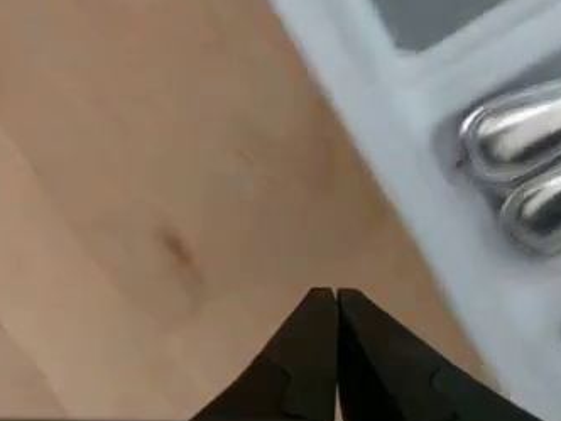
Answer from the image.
Depth reading at the tray at <418, 58>? (in centimetres)
Answer:
approx. 14 cm
Depth of the spot at <127, 293> from the viewer? (in centimetres)
Answer:
approx. 18 cm
Depth of the spot at <185, 394> from the viewer? (in centimetres)
Answer:
approx. 18 cm
What's the distance to the spot at <539, 21> from the camera position? (in centimetres)
Answer:
approx. 14 cm
